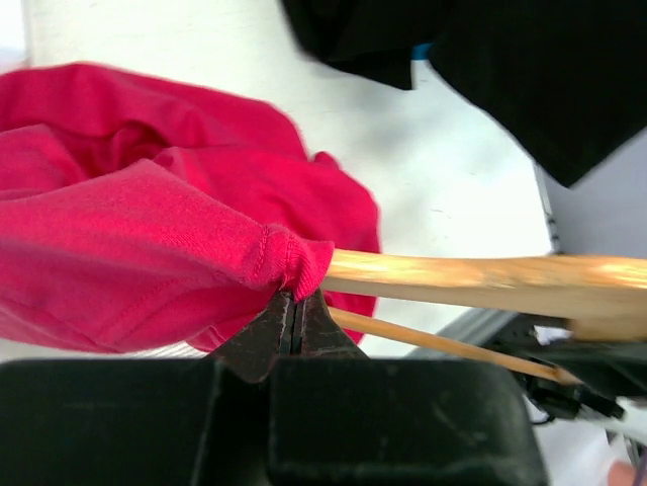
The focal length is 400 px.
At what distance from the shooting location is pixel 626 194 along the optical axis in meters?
0.59

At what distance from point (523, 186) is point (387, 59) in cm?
31.4

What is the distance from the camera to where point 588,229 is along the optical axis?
650mm

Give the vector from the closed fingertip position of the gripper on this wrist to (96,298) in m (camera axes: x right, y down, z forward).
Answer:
(-0.085, 0.004, 0.012)

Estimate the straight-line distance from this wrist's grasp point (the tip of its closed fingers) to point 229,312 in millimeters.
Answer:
34

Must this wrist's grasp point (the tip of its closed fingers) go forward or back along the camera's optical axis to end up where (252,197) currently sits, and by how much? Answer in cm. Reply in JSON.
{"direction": "forward", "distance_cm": 17.2}

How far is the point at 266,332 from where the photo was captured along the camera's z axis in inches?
3.75

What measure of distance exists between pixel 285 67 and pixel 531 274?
346 millimetres

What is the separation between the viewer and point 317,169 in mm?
354

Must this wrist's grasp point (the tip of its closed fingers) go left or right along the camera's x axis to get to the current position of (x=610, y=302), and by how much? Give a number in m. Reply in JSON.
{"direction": "right", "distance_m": 0.114}

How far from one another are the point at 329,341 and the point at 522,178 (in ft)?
2.06

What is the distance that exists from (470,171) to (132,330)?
50.1 centimetres

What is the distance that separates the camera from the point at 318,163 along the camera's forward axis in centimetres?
39.2

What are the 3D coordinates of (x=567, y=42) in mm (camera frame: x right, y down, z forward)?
(173, -141, 270)

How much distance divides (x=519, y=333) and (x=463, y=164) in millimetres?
254

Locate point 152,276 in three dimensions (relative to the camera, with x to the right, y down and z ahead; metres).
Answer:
(-0.063, 0.012, 0.152)

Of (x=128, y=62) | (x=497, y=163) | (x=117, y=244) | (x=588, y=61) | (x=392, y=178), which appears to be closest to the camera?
(x=117, y=244)

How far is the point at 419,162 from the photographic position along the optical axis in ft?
1.63

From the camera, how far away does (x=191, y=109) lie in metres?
0.33

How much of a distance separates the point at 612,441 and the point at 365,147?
2.510ft

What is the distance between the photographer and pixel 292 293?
0.427 ft

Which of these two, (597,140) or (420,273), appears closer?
(420,273)

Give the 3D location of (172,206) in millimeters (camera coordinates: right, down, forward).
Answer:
(-51, -14, 140)

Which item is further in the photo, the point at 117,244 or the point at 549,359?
the point at 549,359

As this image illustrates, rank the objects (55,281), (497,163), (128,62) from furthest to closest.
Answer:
(497,163) > (128,62) > (55,281)

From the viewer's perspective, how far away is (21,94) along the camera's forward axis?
26.8 centimetres

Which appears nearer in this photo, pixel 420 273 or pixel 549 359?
pixel 420 273
